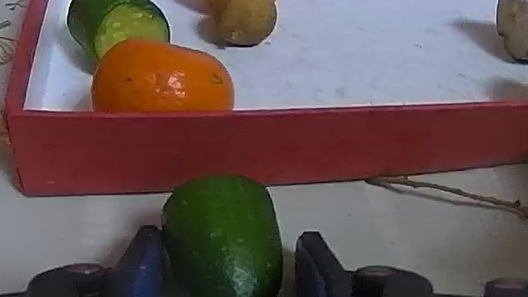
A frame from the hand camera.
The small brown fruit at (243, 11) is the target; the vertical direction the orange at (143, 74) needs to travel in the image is up.
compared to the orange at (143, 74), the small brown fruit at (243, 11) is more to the right in this shot.
